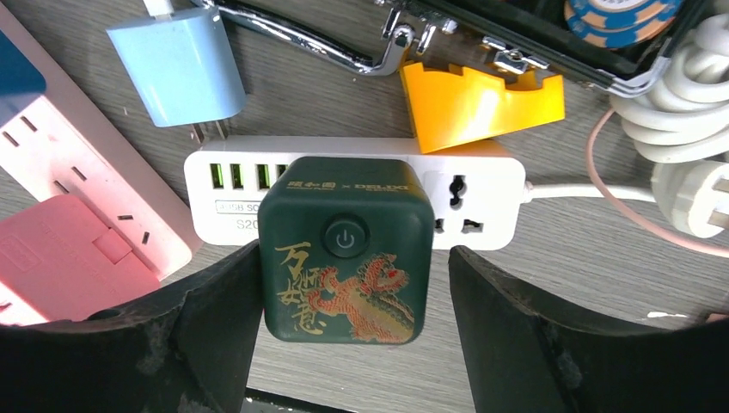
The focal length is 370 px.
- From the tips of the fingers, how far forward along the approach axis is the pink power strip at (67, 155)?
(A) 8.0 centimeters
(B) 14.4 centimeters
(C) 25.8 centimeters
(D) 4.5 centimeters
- D
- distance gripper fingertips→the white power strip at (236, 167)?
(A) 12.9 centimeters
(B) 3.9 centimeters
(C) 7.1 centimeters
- C
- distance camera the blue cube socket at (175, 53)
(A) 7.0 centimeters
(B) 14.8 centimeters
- B
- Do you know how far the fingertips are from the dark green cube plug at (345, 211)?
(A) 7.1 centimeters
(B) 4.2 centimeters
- B
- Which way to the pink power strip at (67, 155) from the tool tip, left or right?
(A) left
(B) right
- A
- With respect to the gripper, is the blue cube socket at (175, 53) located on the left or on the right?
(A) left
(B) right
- A
